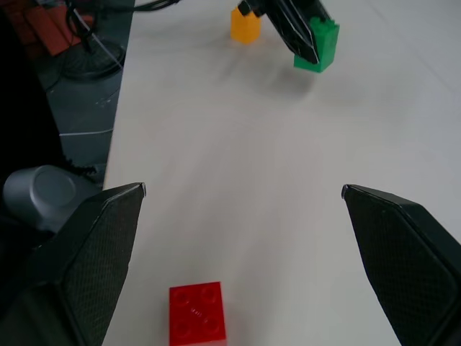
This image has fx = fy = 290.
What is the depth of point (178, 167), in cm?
26.4
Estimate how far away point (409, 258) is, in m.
0.066
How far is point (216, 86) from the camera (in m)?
0.332
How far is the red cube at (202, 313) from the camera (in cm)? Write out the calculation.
True span: about 3.1 cm
Endpoints: (168, 313), (224, 313)
Apparent span = 224 - 168 = 56 px
Distance from the camera = focal length * true span / apparent span = 290 * 3.1 / 56 = 16.1 cm
